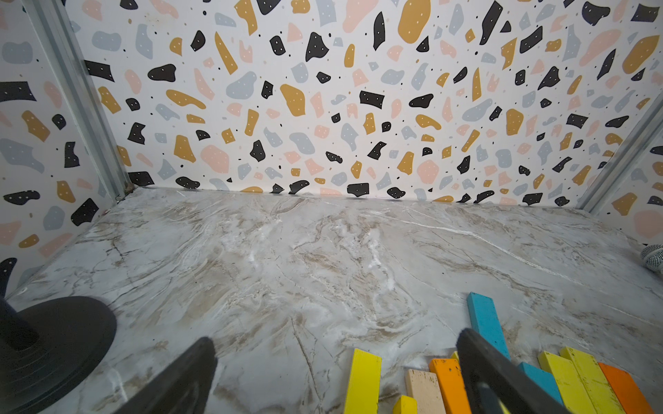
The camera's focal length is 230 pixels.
**Question:** Checking: how far is the yellow block near (363, 379) from the point at (486, 116), in mm?
**Answer:** Somewhere around 566 millimeters.

**Question:** Find the distance between the point at (390, 104) and the camera. I need it in mm.
**Answer:** About 490 millimeters from the camera.

**Question:** Need to know the nearer one: the point at (469, 386) or the yellow block near (363, 379).
**Answer:** That's the point at (469, 386).

**Question:** Tell me how far it is between the point at (469, 386) and the point at (331, 226). I need it in mm.
**Answer:** 369 millimeters

**Question:** what depth is the point at (206, 132) at
I need it in mm.
**Answer:** Close to 477 millimeters.

**Question:** Of the point at (548, 117) and the point at (331, 226), is the latter farther from the camera?
**Answer:** No

